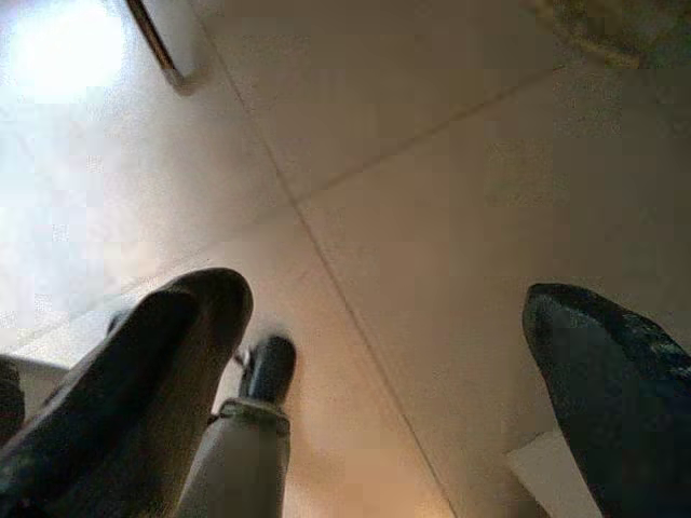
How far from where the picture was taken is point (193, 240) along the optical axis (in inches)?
26.29

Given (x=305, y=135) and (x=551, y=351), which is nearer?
(x=551, y=351)

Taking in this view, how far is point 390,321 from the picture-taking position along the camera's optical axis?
672mm

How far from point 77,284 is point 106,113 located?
0.867 feet

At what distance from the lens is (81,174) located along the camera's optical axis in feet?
2.181

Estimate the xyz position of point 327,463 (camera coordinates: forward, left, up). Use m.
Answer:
(0.668, 0.027, -0.320)

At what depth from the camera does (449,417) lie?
675 millimetres

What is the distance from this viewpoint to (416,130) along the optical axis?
677 millimetres

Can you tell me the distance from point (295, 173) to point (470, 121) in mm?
292

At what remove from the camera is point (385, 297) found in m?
0.672

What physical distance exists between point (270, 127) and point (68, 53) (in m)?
0.327

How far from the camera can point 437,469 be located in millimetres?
677

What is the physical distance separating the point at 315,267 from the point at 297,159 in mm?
168

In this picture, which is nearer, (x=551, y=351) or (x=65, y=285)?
(x=551, y=351)

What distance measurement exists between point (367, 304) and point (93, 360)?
0.617 metres

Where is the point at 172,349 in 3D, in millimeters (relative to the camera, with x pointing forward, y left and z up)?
(66, 26, -14)

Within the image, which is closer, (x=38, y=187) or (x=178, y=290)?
(x=178, y=290)

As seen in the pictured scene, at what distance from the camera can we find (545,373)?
3.66 inches

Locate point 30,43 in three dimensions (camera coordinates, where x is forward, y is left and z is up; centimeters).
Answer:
(66.4, 47.9, 32.2)

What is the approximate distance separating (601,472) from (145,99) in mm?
738

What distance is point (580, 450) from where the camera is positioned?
3.18 inches
